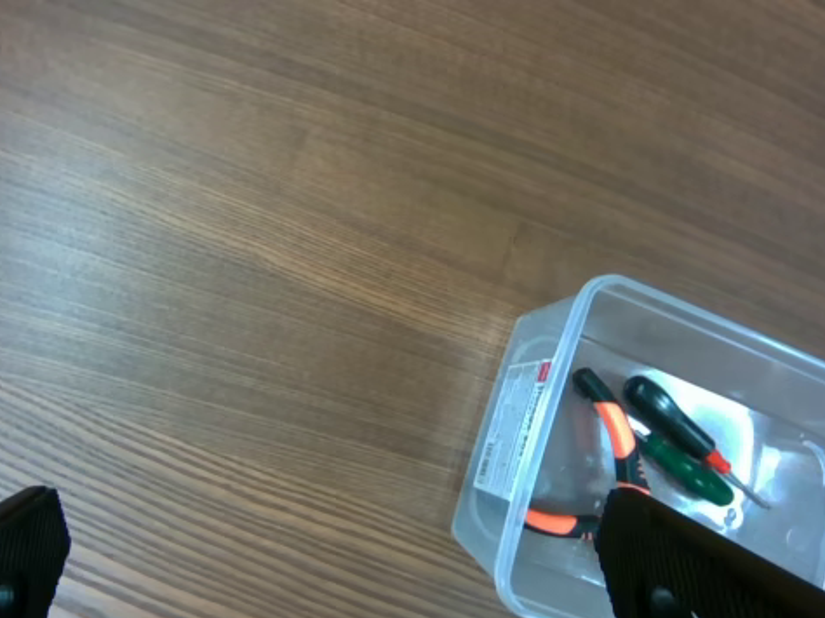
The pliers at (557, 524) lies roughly 0.320 metres from the fingertips.
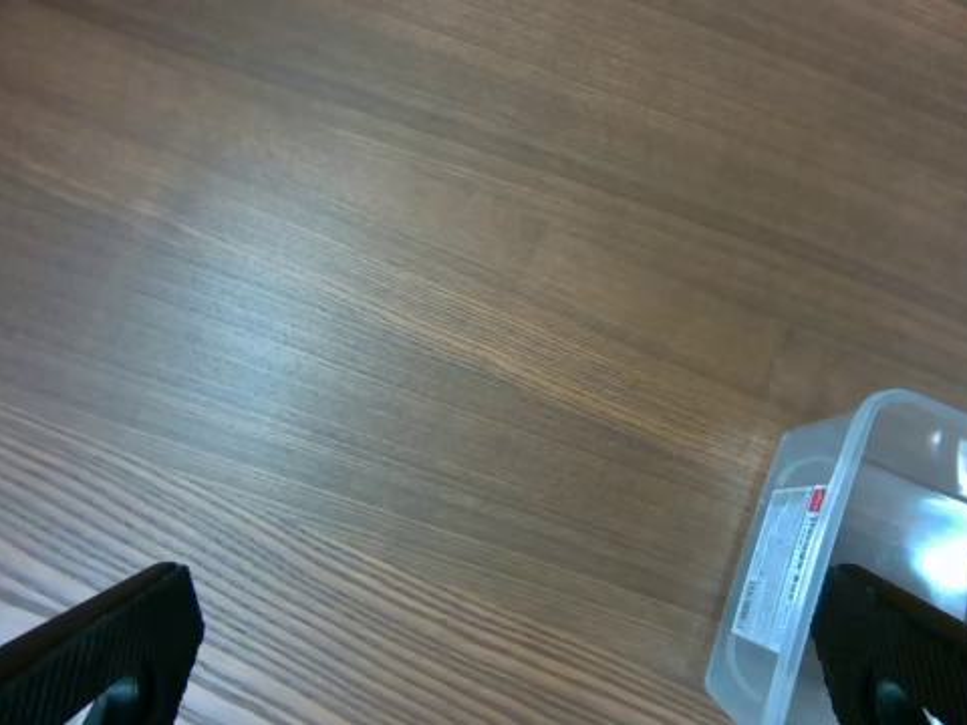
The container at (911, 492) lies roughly 0.391 metres from the fingertips.
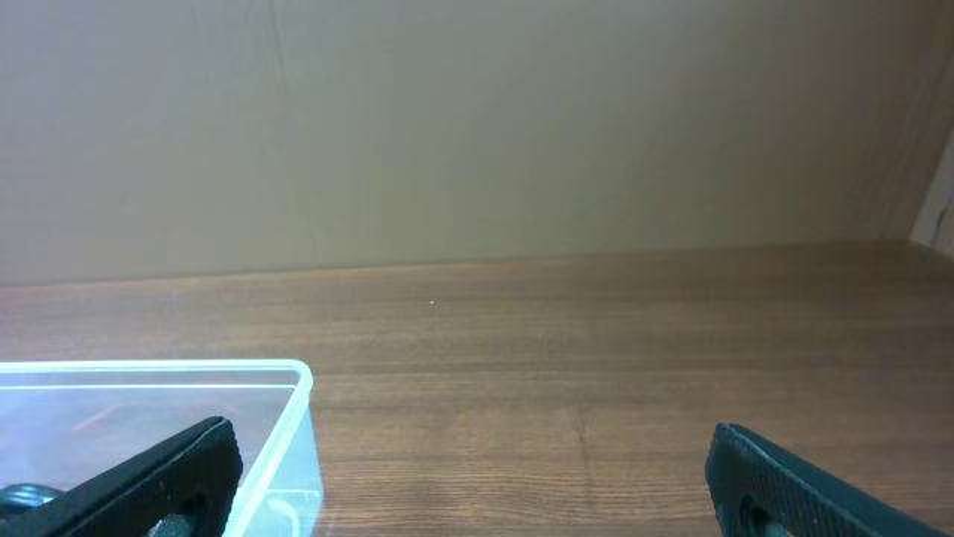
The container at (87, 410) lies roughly 0.336 metres from the fingertips.
